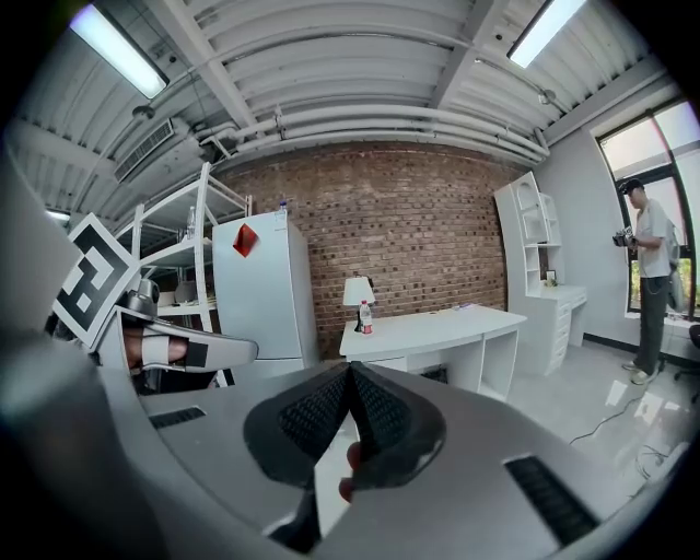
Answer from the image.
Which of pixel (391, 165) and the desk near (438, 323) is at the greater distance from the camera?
Pixel (391, 165)
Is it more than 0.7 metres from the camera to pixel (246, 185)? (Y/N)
Y
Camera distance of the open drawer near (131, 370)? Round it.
Not in frame
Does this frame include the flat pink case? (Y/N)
N
